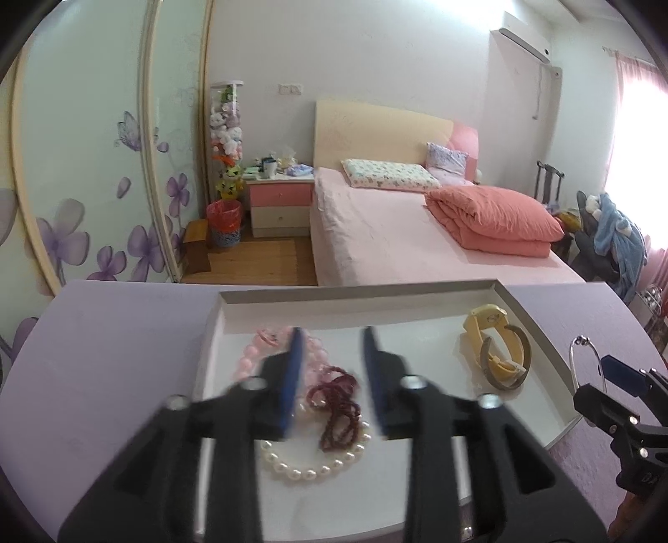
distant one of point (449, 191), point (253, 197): point (253, 197)
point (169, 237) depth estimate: 49.0 inches
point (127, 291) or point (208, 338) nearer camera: point (208, 338)
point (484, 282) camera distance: 11.0 inches
